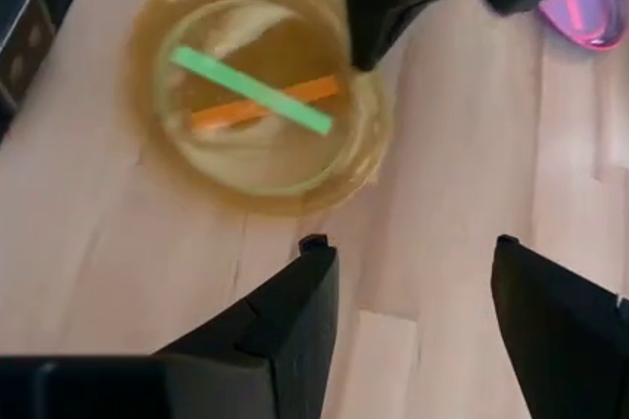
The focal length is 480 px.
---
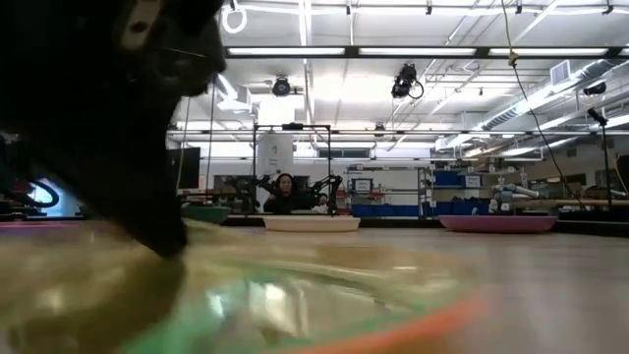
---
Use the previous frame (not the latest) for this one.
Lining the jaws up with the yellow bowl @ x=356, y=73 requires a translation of 1 in to the left and 0 in up.
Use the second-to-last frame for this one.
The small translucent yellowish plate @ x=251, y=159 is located 7 in from the end effector's fingertips.
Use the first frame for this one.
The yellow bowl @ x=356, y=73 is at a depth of 13 in.
